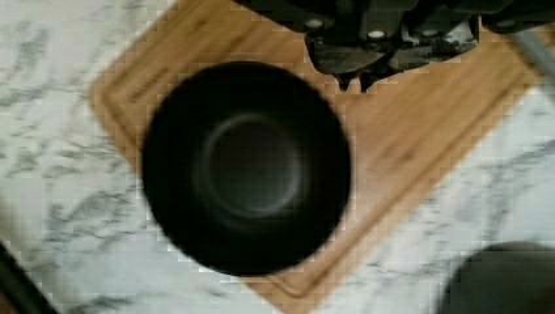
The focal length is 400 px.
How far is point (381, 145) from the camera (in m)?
0.382
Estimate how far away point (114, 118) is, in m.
0.387
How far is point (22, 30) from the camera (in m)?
0.415
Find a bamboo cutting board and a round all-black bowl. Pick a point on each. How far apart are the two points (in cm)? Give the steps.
Bamboo cutting board: pixel (415, 123), depth ≈ 38.4 cm
Round all-black bowl: pixel (248, 156), depth ≈ 38.0 cm
Offset in the image plane ≈ 16.2 cm
Depth offset = 38.4 − 38.0 = 0.4 cm
Total distance = √(offset in the image plane² + depth offset²) = √(16.2² + 0.4²) = 16.2 cm
